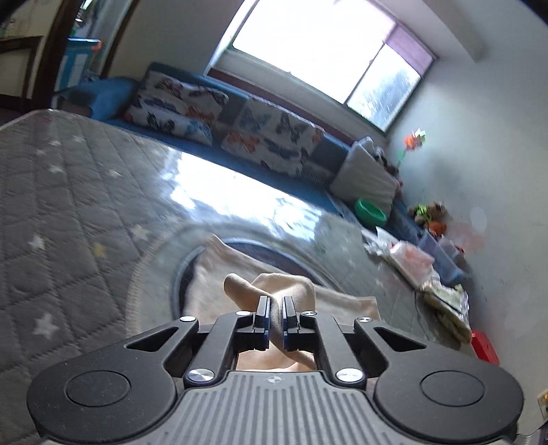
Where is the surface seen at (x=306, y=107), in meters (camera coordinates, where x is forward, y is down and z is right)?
(2.307, -1.333, 0.305)

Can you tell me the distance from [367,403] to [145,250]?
0.28 m

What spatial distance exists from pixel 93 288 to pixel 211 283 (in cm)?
13.2

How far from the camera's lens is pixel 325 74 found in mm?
2256

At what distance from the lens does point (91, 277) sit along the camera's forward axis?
0.20 metres

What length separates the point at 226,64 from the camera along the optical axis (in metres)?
1.92

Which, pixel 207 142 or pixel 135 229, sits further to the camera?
pixel 207 142

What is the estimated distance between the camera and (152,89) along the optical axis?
4.307 ft

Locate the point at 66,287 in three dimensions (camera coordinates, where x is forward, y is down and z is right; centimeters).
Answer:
(17.5, 4.3, -19.5)

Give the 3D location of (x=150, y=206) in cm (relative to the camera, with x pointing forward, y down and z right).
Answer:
(32.2, -4.7, -17.4)

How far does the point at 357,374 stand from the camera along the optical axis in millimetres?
59

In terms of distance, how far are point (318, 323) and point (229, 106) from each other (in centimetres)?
178.5

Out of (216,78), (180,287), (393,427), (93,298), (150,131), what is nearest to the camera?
(393,427)

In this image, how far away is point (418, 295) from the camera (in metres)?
0.55

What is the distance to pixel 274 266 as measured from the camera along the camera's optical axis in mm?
355

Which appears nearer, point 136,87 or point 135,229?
point 135,229

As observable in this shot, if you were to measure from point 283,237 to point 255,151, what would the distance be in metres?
1.35

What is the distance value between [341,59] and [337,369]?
2.96 m

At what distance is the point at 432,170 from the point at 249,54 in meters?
2.06

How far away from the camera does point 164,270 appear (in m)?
0.26

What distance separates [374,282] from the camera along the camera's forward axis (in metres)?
0.48

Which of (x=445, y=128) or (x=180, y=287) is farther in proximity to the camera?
(x=445, y=128)

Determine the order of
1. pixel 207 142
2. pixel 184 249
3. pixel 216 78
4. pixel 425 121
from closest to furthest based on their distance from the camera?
pixel 184 249 → pixel 207 142 → pixel 216 78 → pixel 425 121
